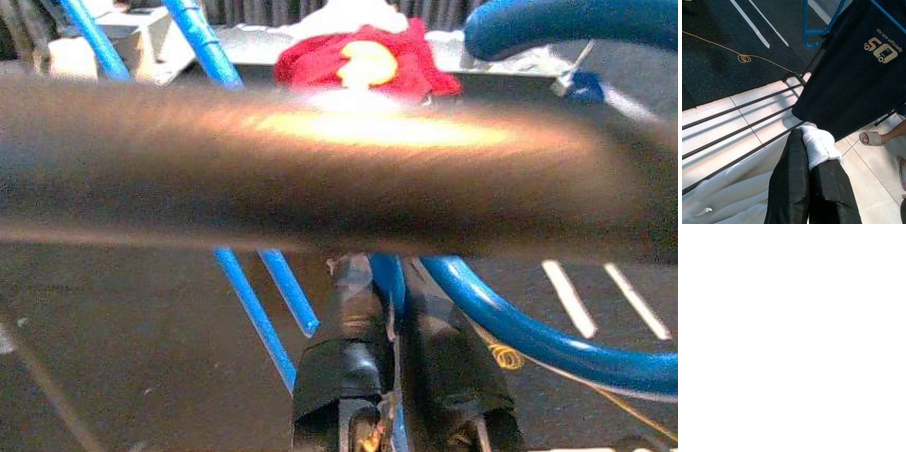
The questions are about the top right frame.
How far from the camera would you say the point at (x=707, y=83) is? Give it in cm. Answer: 96.2 centimetres
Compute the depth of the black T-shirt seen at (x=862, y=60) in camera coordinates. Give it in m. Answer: 0.743 metres
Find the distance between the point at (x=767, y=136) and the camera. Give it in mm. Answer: 999 millimetres
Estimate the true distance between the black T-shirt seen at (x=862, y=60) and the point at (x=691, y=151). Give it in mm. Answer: 757 millimetres
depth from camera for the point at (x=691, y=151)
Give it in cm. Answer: 73.3 centimetres
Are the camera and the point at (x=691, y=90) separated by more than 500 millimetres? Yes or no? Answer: yes
